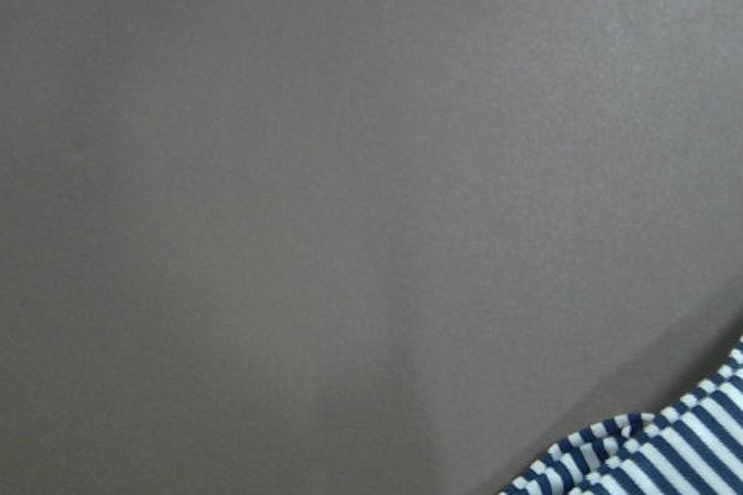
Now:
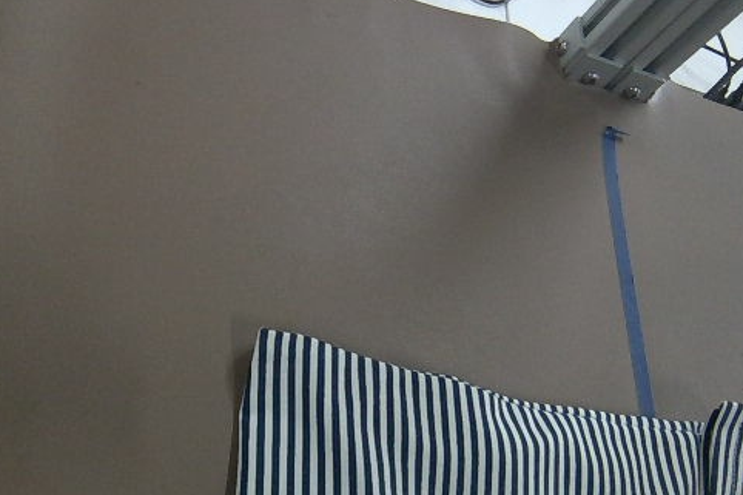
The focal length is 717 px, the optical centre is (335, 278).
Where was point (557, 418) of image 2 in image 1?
out of view
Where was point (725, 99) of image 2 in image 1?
out of view
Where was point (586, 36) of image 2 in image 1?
out of view
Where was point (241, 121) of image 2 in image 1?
out of view
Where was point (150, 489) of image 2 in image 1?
out of view
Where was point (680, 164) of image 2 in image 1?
out of view
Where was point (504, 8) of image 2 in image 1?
out of view
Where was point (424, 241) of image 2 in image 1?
out of view
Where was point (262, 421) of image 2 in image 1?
out of view
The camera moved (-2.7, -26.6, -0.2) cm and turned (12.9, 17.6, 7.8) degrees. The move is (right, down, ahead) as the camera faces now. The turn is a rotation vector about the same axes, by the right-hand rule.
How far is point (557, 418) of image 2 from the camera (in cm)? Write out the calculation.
Match in image 1: out of view, so can't triangulate
Depth by eye ≈ 34.6 cm
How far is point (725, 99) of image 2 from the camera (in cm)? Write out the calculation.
Match in image 1: out of view, so can't triangulate
Depth by eye ≈ 61.6 cm
